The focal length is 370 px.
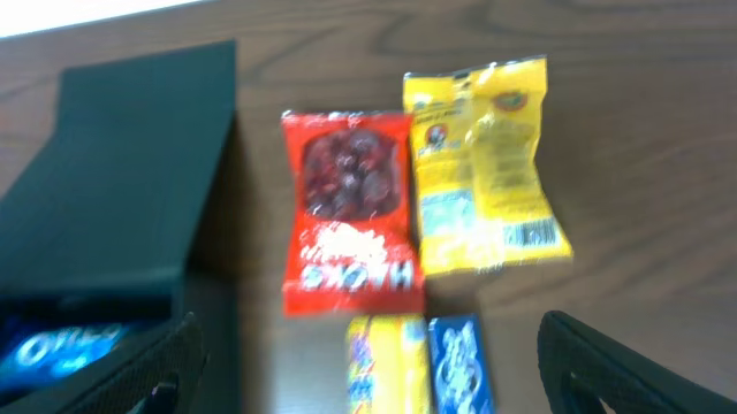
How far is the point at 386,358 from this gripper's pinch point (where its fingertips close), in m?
0.162

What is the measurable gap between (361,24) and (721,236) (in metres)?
0.353

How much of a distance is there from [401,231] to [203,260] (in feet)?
0.590

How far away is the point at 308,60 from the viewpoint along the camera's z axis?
0.366m

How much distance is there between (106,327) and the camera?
0.295 m

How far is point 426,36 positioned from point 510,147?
14.8 centimetres

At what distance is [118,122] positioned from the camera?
0.375m

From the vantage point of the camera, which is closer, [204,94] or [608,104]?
[608,104]

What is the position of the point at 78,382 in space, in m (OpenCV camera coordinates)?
(-0.047, 0.029, 0.061)

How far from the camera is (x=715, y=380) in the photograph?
265mm

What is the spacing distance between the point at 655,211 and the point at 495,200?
0.138 m

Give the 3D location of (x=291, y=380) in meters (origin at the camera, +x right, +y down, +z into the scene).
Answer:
(-0.059, 0.142, 0.301)

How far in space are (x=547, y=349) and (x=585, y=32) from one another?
34.7 cm

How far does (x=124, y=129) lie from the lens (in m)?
0.368

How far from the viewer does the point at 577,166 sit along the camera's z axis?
310 millimetres

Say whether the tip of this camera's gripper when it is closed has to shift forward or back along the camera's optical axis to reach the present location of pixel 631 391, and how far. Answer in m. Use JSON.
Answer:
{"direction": "back", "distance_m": 0.032}

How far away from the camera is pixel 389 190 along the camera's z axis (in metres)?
0.294

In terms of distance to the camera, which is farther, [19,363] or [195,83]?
[195,83]

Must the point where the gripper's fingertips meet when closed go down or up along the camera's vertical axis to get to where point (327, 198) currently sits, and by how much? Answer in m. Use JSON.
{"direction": "up", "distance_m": 0.040}

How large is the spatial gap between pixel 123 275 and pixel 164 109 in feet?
0.634

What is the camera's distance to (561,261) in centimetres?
29.5

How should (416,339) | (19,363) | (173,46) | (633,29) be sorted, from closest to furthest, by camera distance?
(416,339) < (19,363) < (633,29) < (173,46)

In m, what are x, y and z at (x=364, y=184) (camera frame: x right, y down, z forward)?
(0.000, -0.016, 0.296)

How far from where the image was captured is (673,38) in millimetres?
324

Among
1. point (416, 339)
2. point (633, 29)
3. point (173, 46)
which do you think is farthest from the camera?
point (173, 46)

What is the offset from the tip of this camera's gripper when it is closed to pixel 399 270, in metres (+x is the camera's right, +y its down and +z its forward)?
(0.027, 0.016, 0.195)

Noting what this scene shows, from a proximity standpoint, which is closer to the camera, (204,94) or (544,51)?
(544,51)
